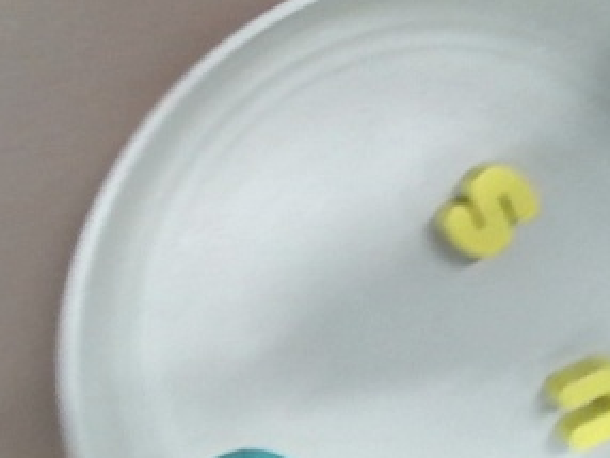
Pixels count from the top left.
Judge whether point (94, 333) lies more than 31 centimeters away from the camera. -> no
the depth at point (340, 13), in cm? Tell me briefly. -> The camera is 19.7 centimeters from point (340, 13).
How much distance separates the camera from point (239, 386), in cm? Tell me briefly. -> I'd estimate 22.2 centimeters.
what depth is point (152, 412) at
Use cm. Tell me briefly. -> The depth is 21.5 centimeters.
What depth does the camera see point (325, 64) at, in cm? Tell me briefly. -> Depth: 20.6 centimeters.
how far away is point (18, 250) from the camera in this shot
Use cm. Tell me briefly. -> It's roughly 21.5 centimeters from the lens.
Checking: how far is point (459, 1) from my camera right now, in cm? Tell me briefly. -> The depth is 20.1 centimeters.
